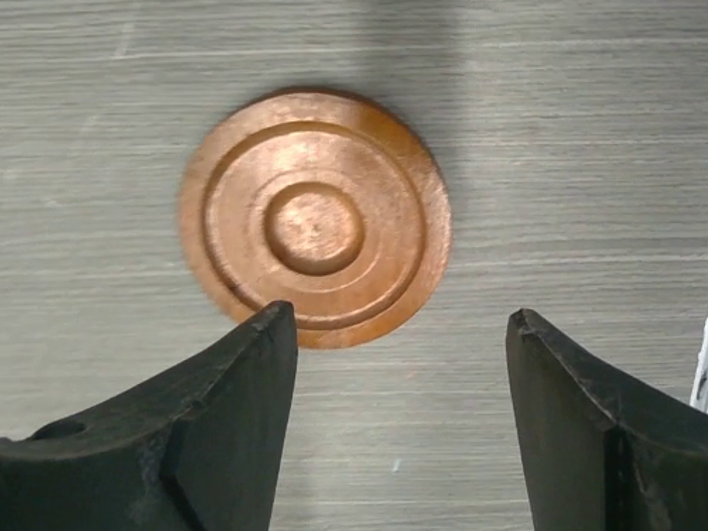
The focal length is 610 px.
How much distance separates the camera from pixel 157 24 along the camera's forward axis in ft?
0.750

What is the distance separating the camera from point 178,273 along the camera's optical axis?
0.272m

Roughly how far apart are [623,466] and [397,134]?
7.04 inches

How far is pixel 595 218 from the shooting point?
0.809ft

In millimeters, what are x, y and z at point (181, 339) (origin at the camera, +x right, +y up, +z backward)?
(-77, -33, -287)

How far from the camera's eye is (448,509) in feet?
1.050

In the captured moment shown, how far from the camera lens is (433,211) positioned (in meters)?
0.243

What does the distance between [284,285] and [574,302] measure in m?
0.127

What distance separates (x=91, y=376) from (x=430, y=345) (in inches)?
6.26

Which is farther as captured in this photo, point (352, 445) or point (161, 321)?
point (352, 445)

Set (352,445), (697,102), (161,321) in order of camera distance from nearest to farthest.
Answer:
1. (697,102)
2. (161,321)
3. (352,445)

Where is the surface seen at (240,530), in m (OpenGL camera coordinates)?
(-0.019, -0.045, -0.107)

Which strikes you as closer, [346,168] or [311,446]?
[346,168]

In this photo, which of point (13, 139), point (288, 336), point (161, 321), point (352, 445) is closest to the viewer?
point (288, 336)

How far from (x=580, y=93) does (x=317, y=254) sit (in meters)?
0.122

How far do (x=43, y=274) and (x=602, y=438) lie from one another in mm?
263

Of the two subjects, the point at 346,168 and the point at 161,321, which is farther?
the point at 161,321

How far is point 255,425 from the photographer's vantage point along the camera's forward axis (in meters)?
0.113

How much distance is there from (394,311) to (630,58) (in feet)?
0.449

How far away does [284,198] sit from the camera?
24.5 cm

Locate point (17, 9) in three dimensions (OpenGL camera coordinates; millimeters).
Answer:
(-122, 94, -230)

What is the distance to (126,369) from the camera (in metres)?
0.296

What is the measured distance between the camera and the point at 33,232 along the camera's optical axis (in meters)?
0.269
